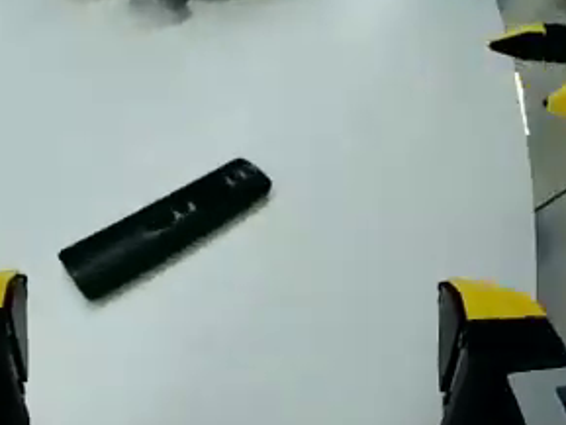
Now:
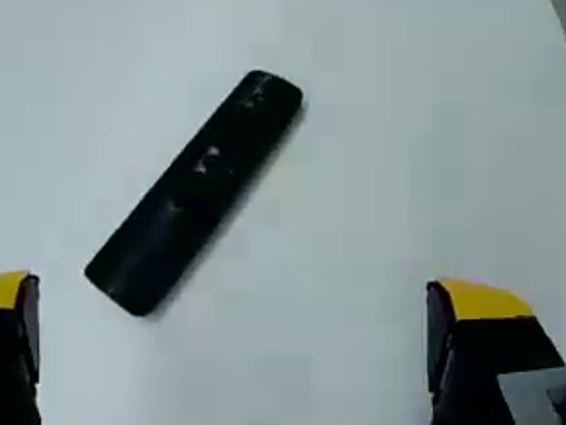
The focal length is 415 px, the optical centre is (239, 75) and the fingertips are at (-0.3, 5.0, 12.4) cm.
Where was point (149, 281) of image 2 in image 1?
[108, 275]
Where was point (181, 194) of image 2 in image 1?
[154, 225]
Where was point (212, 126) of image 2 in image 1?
[193, 187]
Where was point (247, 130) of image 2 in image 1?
[221, 198]
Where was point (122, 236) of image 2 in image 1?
[99, 238]
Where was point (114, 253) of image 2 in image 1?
[89, 248]
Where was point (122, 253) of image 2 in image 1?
[95, 250]
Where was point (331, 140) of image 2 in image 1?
[288, 224]
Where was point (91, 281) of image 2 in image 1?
[62, 261]
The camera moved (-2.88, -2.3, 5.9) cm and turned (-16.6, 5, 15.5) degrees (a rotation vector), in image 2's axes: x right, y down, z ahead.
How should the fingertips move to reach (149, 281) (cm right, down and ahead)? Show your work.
Same point in image 1: (108, 275)
Lens distortion: too large to triangulate
Estimated depth ≈ 16.6 cm
Right of the camera ≈ -4.0 cm
Down from the camera ≈ 9.2 cm
From the fingertips = (right, down, depth) - fingertips = (-4.0, 9.2, 16.6) - (-0.3, 5.0, 12.4) = (-3.7, 4.2, 4.2) cm
If I closed now, would that point be between the fingertips? no
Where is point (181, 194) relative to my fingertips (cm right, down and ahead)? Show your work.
Same point in image 1: (154, 225)
Lens distortion: too large to triangulate
Estimated depth ≈ 19.2 cm
Right of the camera ≈ -2.8 cm
Down from the camera ≈ 5.7 cm
From the fingertips = (right, down, depth) - fingertips = (-2.8, 5.7, 19.2) - (-0.3, 5.0, 12.4) = (-2.5, 0.7, 6.8) cm
If I closed now, would that point be between the fingertips? no
